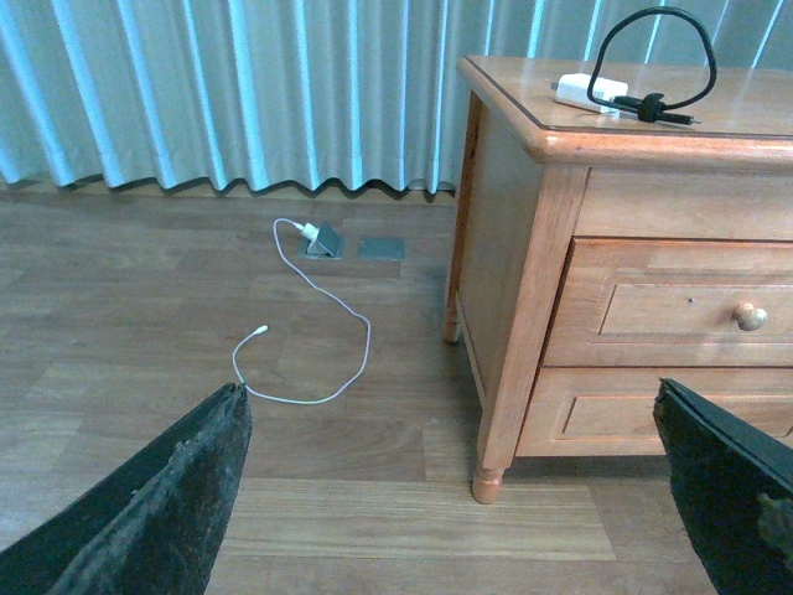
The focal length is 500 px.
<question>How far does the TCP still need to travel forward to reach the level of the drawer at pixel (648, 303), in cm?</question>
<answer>33.2 cm</answer>
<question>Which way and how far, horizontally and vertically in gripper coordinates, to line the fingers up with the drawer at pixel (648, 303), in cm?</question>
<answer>right 23.4 cm / down 16.5 cm</answer>
